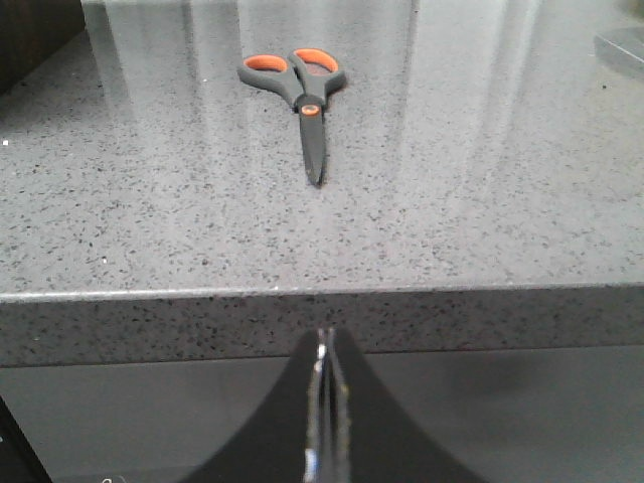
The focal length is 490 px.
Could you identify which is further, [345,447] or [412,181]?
[412,181]

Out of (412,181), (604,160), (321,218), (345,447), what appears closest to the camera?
(345,447)

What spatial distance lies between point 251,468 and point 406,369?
0.543 ft

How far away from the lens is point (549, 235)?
0.748 feet

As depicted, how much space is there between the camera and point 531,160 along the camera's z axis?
11.22 inches

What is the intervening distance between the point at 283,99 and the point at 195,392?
0.213m

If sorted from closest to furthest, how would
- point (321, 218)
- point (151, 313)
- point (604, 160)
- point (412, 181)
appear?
point (151, 313) → point (321, 218) → point (412, 181) → point (604, 160)

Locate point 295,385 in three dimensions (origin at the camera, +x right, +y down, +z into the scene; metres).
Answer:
(-0.005, 0.027, 0.087)

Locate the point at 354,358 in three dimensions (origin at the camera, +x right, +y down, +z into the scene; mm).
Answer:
(6, 25, 98)

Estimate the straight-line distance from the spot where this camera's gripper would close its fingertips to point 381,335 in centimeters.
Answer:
9.6

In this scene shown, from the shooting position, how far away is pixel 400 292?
0.199 metres

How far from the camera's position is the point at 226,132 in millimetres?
307

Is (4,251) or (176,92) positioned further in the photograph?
(176,92)

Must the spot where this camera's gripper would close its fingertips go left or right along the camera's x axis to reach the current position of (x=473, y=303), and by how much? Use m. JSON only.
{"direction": "right", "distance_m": 0.060}

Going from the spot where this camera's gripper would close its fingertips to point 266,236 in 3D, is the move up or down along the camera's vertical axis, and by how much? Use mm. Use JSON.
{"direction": "up", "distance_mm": 29}

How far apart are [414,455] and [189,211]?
0.627ft

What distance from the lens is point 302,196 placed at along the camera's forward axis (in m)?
0.250

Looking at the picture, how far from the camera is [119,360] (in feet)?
0.683

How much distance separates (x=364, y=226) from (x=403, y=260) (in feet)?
0.092

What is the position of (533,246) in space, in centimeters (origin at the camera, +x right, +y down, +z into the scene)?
(9.3, 0.7, 22.2)

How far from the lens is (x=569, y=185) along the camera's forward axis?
264 mm

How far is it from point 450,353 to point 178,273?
0.122 meters

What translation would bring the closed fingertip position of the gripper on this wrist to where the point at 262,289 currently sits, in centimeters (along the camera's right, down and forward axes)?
(-2.6, -0.9, 7.9)

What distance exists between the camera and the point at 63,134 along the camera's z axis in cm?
29.9

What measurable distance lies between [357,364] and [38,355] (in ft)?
0.548

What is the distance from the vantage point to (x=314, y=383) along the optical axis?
0.287 feet

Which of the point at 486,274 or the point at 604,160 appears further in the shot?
the point at 604,160
